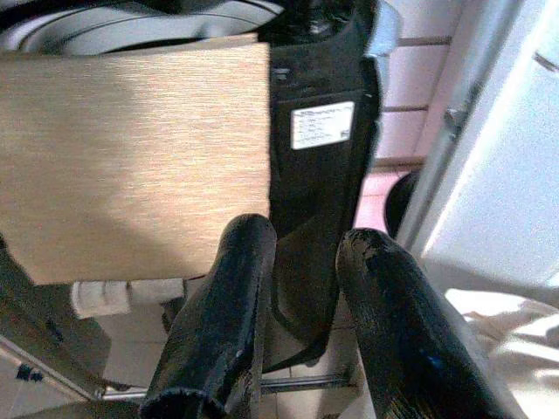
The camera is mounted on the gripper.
Prompt: Is the point at <101, 151> or is the point at <194, 274> the farther one from the camera?
Response: The point at <194, 274>

Prompt: If I drew a straight line from the point at <437, 182> to the point at <155, 132>, how long would it be?
Response: 300 millimeters

Prompt: So how far away from us is the point at <437, 182> in this picture?
Response: 389 millimeters

